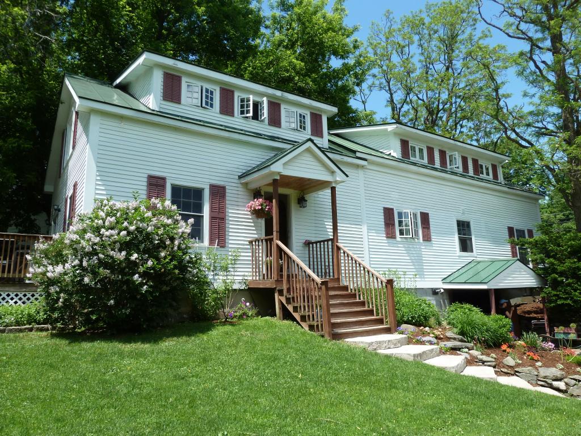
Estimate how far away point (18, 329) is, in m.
6.678
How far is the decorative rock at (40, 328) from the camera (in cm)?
769.6
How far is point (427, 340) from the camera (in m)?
7.885
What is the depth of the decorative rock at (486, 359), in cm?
770.0
